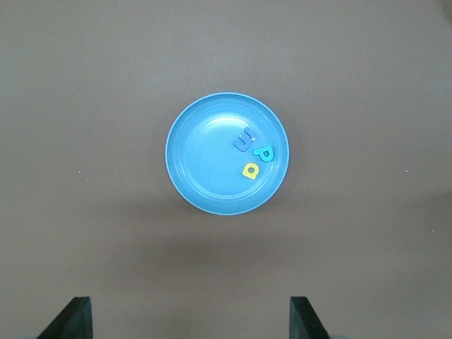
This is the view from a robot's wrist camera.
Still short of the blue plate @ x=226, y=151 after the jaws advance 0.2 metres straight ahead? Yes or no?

yes

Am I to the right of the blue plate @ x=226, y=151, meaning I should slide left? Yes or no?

no

